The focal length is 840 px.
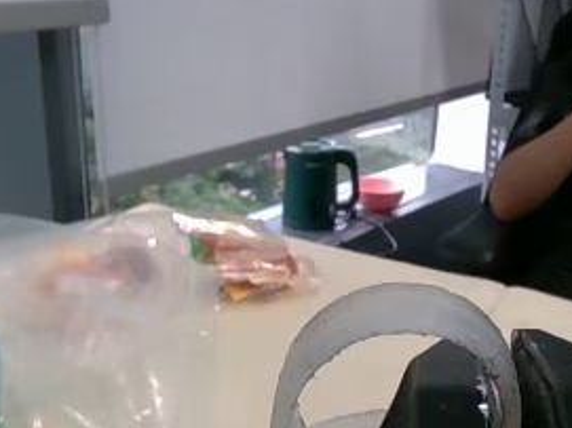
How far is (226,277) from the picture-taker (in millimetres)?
642

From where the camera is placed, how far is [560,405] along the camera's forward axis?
0.240 ft

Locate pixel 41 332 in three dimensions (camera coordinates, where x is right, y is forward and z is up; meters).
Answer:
(-0.127, 0.456, -0.063)

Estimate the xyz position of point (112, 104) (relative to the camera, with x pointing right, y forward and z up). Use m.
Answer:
(-0.202, 1.053, 0.128)

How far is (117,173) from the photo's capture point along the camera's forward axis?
1.09m

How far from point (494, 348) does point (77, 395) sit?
385mm

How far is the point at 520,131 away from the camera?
123.7cm

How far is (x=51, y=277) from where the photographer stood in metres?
0.47

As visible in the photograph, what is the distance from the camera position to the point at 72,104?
3.345ft

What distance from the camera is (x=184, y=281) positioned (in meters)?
0.46

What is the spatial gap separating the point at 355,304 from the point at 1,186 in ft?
3.41

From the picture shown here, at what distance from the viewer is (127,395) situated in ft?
1.47

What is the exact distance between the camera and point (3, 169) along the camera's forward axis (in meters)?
1.07

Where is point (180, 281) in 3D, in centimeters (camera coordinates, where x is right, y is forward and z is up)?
(-5.6, 45.9, -3.7)
